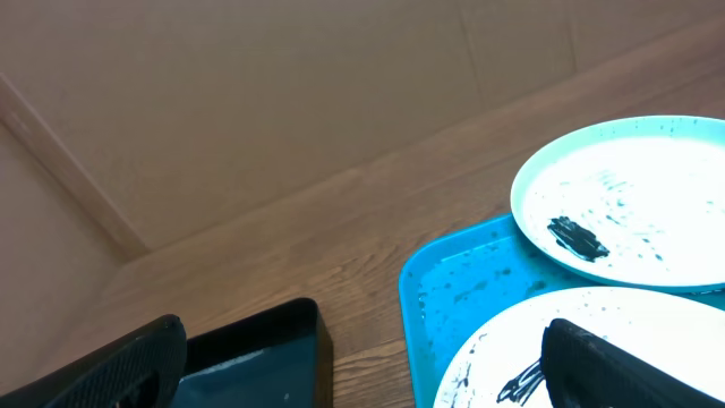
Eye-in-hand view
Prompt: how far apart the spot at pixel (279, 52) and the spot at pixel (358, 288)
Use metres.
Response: 0.375

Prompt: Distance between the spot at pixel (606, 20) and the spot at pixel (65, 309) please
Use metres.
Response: 0.953

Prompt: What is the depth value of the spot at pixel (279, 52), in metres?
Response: 0.543

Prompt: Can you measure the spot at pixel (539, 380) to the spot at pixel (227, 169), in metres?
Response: 0.560

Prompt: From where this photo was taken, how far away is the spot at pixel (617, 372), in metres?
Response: 0.068

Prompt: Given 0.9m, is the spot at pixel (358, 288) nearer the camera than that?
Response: Yes.

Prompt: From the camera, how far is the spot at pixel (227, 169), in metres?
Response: 0.632

